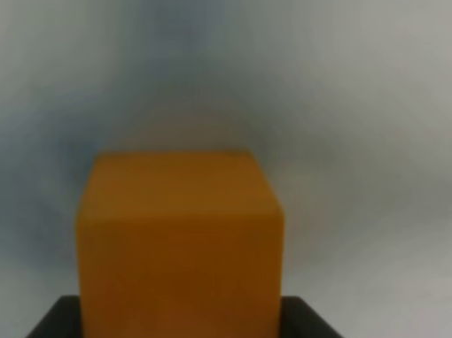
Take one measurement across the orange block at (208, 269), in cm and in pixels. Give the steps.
Actual size ≈ 4.0 cm
Edge pixels: (78, 271), (281, 268)
Size in pixels = sqrt((281 - 78)^2 + (271 - 268)^2) = 203 px
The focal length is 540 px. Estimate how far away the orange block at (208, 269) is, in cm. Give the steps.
Distance from the camera = focal length * actual size / size in pixels = 540 * 4.0 / 203 = 10.6 cm
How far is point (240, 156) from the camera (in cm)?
13.9
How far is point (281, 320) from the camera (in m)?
0.12
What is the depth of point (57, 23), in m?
0.13
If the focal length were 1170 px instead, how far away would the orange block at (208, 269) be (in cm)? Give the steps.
Distance from the camera = focal length * actual size / size in pixels = 1170 * 4.0 / 203 = 23.1 cm
